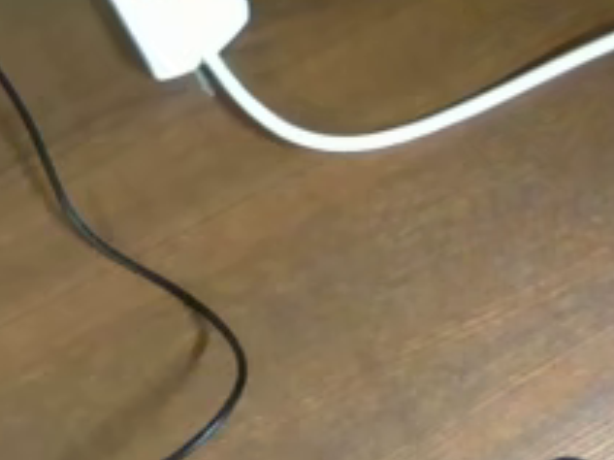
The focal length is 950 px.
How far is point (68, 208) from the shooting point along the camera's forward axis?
20.19 inches

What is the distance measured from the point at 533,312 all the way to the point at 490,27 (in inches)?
6.23

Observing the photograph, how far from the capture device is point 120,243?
509mm

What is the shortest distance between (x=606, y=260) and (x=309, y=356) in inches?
6.03

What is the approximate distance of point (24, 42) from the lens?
0.54 m

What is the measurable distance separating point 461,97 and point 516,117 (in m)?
0.03

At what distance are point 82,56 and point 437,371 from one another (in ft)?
0.85

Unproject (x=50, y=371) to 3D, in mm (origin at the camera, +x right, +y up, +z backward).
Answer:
(-134, -75, -488)

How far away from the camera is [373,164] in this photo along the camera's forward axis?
526mm

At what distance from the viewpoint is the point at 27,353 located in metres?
0.49

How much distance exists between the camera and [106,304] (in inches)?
19.64

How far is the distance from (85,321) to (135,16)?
17.3 centimetres

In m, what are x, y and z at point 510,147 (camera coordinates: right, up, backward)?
(0.102, 0.045, -0.531)

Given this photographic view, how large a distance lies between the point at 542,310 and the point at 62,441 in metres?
0.25

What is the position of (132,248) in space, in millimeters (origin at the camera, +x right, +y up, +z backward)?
(-95, -11, -508)

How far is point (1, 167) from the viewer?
20.45 inches

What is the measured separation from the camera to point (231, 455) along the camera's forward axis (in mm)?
480

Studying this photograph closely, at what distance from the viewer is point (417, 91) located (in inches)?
21.19
